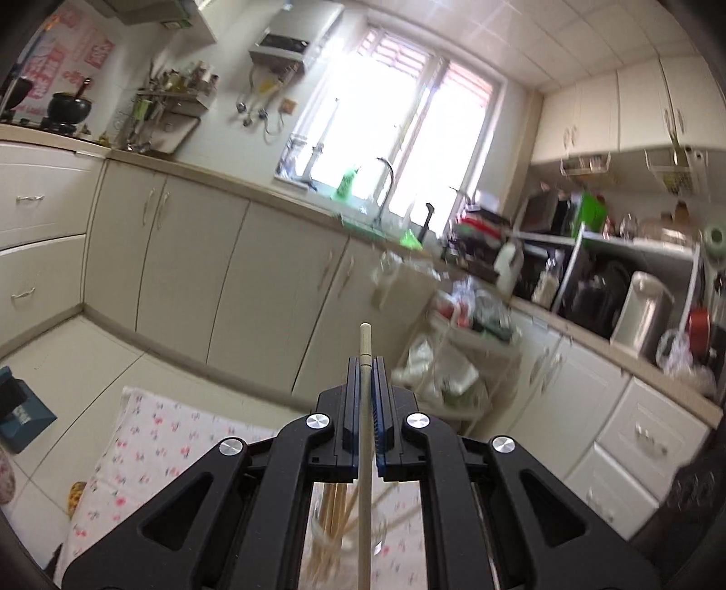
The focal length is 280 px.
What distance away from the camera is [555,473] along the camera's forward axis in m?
0.581

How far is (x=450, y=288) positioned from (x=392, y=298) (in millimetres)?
250

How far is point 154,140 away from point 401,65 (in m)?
1.602

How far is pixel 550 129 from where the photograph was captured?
126.4 centimetres

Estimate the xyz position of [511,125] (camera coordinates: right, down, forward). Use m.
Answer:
(1.017, -1.153, 1.434)

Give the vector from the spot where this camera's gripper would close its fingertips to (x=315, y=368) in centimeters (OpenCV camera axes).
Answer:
(-17.9, 24.9, 92.7)

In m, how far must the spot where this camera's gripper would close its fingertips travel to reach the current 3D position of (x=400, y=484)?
0.371

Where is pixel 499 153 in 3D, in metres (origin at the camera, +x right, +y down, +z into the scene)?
(0.894, -0.916, 1.474)

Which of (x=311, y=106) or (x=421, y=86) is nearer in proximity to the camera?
(x=311, y=106)

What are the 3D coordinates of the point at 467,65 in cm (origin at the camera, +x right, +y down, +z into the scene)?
(76.2, -164.4, 138.3)

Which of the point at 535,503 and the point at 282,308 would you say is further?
the point at 282,308

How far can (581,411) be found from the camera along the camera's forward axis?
23.68 inches

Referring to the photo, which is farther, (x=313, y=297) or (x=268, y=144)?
(x=268, y=144)

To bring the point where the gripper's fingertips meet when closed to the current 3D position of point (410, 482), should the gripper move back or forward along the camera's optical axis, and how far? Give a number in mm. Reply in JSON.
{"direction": "forward", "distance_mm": 253}

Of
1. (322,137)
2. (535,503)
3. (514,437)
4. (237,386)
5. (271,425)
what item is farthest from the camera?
(322,137)

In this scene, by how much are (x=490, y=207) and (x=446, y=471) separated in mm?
1556

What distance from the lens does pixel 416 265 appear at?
96.9 centimetres

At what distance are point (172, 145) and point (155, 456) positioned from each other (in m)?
1.522

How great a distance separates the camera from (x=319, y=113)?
54.97 inches

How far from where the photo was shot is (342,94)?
1.391m

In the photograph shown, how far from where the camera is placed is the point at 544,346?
2.769ft

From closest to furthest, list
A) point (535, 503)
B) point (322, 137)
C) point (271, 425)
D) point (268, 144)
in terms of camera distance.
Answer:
1. point (535, 503)
2. point (271, 425)
3. point (268, 144)
4. point (322, 137)

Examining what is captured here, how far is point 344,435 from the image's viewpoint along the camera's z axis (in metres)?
0.076

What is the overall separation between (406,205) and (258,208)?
969mm

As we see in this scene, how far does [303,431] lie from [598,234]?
1353 millimetres

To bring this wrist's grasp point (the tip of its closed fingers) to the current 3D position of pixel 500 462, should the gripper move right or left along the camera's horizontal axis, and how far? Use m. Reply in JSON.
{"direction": "right", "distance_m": 0.037}

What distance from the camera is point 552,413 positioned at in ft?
2.313
